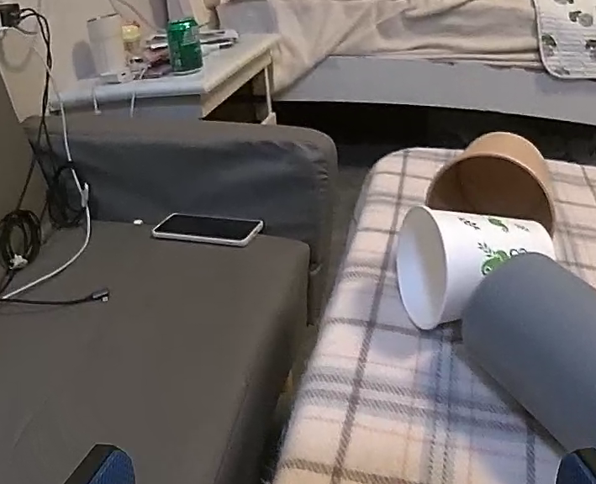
(1) Need to know if the grey cup near (569,356) is further from the camera than the surface at (128,246). Reply YES or NO.
Solution: NO.
(2) Determine the distance from the white paper cup near (468,268) to the grey cup near (569,356). Give it in mm.
Solution: Approximately 79 mm.
(3) What distance is the white paper cup near (468,268) from the camera at? Give it in mm.
Solution: 263 mm.
(4) I'd like to know the distance between the surface at (440,440) and the surface at (87,65). Give it in mm.
Solution: Just about 1214 mm.
